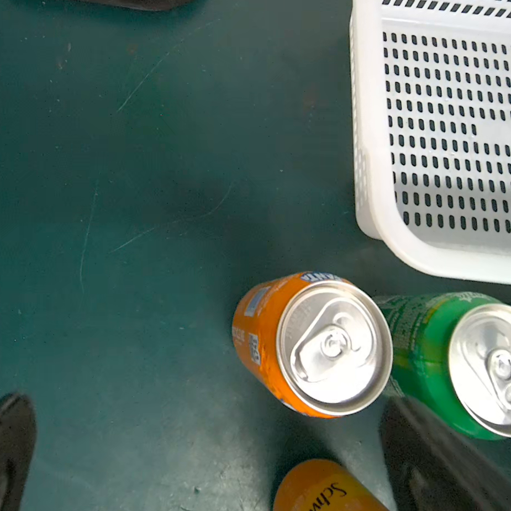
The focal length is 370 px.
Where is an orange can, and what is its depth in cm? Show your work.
Position in the image: (311, 335)
Edge pixels: (268, 388), (365, 293)
Size in the image = √((365 - 268)² + (388 - 293)²) = 136 px
Actual size ≈ 6.2 cm
Distance = focal length × actual size / size in the image = 370 × 6.2 / 136 = 16.9 cm
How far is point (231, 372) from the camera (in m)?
0.270
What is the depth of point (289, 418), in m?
0.265
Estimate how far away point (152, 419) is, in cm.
26.0
